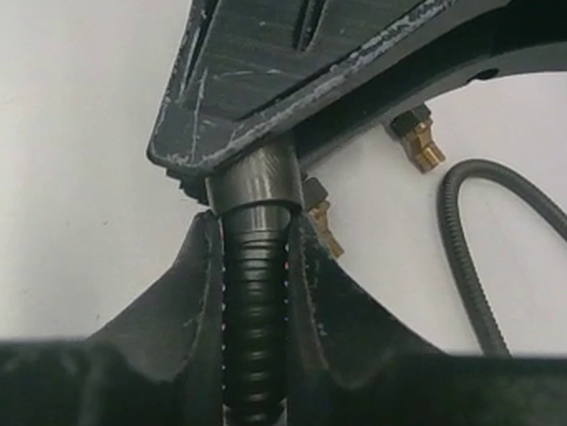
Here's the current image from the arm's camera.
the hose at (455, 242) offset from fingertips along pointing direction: 15.2 centimeters.
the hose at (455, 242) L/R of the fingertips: Right.
